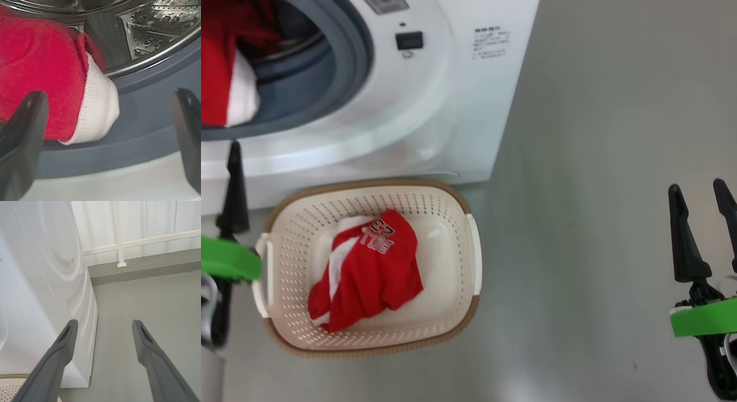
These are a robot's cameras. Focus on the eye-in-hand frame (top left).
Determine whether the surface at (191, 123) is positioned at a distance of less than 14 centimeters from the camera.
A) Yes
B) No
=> A) Yes
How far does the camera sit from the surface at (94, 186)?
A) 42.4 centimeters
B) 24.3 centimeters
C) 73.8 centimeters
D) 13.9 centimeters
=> B) 24.3 centimeters
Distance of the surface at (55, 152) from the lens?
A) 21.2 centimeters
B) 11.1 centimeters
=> A) 21.2 centimeters
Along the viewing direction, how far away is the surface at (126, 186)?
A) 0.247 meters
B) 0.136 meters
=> A) 0.247 meters
